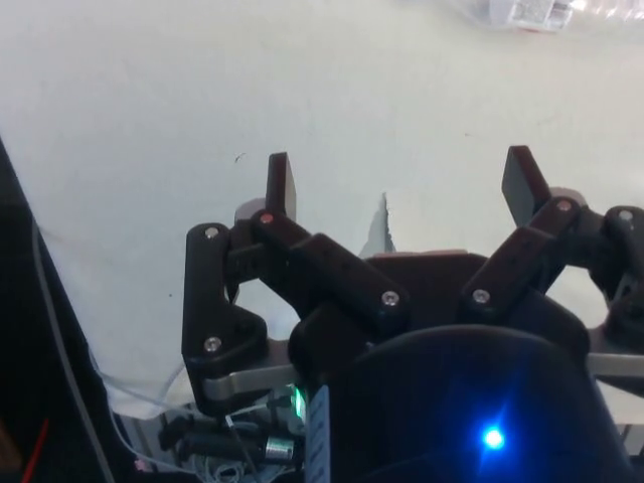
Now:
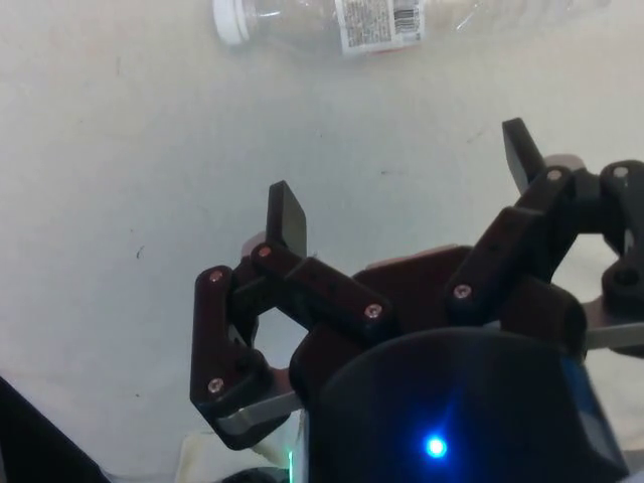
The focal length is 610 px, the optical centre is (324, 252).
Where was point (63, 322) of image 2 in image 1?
[137, 208]
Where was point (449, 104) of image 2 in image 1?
[536, 91]
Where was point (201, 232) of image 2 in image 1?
[299, 151]
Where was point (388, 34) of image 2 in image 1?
[543, 18]
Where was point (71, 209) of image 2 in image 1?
[199, 103]
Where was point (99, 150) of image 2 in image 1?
[250, 56]
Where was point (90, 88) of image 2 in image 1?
[269, 0]
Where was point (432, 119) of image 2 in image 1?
[519, 100]
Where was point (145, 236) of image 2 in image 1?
[251, 143]
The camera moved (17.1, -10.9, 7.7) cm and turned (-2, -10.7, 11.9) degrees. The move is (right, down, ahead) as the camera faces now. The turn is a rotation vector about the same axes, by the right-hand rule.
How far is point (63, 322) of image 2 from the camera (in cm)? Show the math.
Same point in image 1: (137, 208)
Lens distortion: small
Without the rotation = (137, 208) rotated by (2, 10.7, -11.9) degrees = (248, 215)
Parallax in x = 248 - 63 = 185 px
Pixels from centre = 248 - 324 = -76 px
Depth = (focal length * move right - pixels from centre * move ahead) / parallax = (610 * 17.1 - (-76) * 7.7) / 185 = (10431 - (-585.2)) / 185 = 11016.2 / 185 = 59.5 cm
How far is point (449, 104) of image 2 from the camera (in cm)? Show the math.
Same point in image 1: (536, 91)
Lens distortion: small
Without the rotation = (536, 91) rotated by (2, 10.7, -11.9) degrees = (631, -3)
Parallax in x = 631 - 449 = 182 px
Pixels from centre = 631 - 324 = 307 px
Depth = (focal length * move right - pixels from centre * move ahead) / parallax = (610 * 17.1 - 307 * 7.7) / 182 = (10431 - 2363.9) / 182 = 8067.1 / 182 = 44.3 cm
